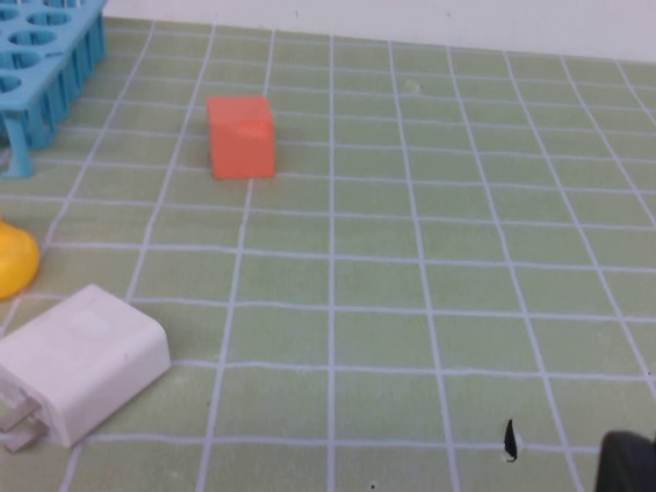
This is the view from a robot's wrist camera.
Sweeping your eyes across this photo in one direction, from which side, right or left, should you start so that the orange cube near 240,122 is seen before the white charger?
right
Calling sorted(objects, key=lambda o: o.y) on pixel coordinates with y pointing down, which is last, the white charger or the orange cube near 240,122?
the white charger
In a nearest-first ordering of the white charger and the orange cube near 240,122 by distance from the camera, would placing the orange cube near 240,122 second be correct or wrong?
correct
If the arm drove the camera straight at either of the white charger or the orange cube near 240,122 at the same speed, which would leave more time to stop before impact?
the orange cube
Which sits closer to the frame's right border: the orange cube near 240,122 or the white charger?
the orange cube
